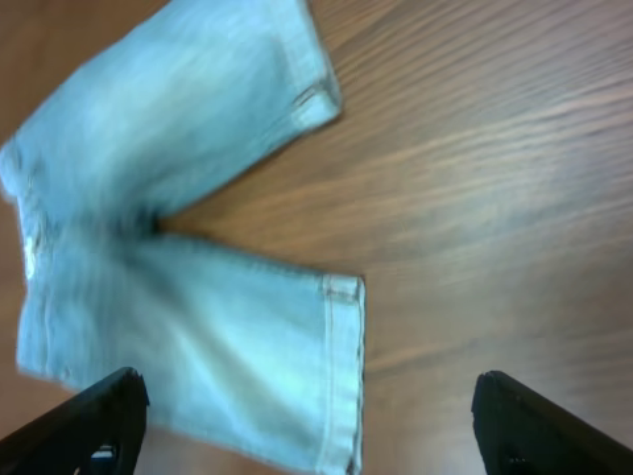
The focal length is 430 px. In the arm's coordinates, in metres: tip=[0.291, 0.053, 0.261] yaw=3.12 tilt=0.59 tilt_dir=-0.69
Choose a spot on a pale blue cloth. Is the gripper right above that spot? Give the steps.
Pale blue cloth: at (231, 323)
Where the gripper would land: (472, 258)
Offset right in the image ≈ -0.239 m
Offset up in the image ≈ -0.087 m
Image right, in the arm's axes = (cos(yaw), sin(yaw)) = (cos(3.12), sin(3.12)) = (-1.000, 0.022)
Image up, in the arm's axes = (-sin(yaw), cos(yaw)) = (-0.022, -1.000)
Move = offset right × image right + offset up × image up = -0.239 × (-1.000, 0.022) + (-0.087) × (-0.022, -1.000) = (0.241, 0.082) m
Target = tip + move = (0.291, 0.053) + (0.241, 0.082) = (0.532, 0.135) m
Length of the move = √(0.241² + 0.082²) = 0.255 m
Lined up (within 0.02 m)? 0.255 ≥ 0.02, so no
